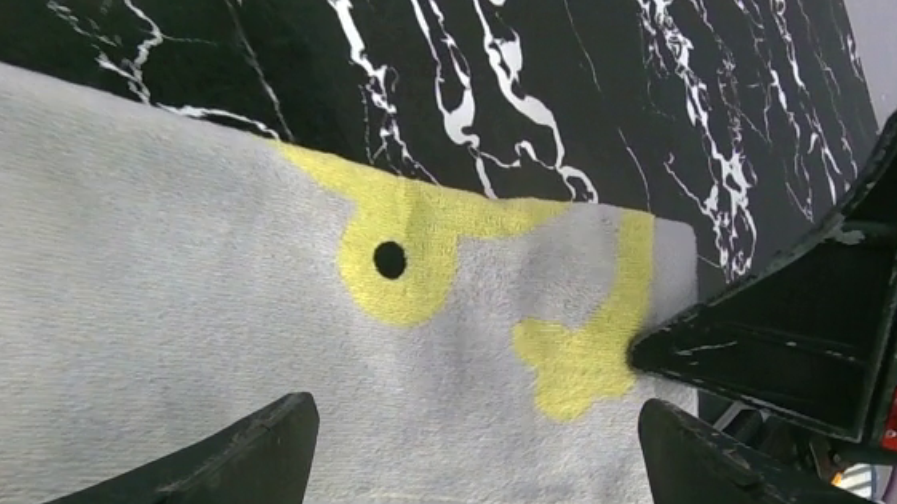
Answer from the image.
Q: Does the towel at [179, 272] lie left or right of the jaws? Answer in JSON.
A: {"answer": "left"}
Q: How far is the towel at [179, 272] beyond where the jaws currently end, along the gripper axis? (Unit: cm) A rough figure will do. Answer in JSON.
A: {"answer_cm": 6}
